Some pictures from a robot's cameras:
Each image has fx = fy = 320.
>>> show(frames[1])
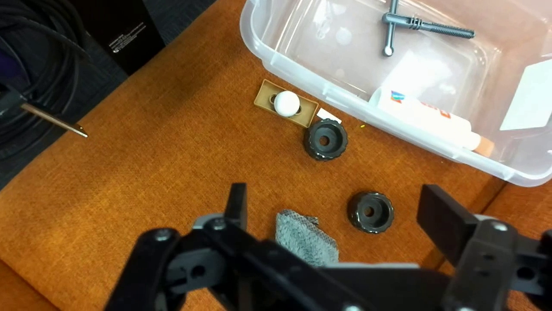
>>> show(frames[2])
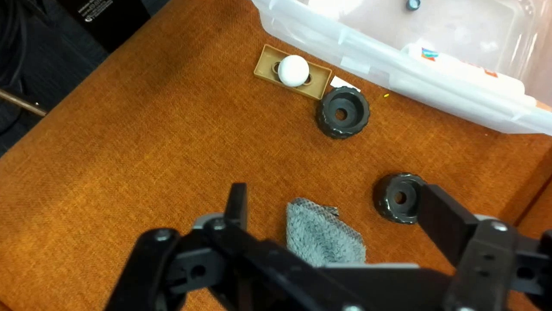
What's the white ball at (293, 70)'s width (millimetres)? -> 35
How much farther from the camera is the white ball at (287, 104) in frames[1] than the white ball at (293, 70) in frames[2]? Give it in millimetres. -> 77
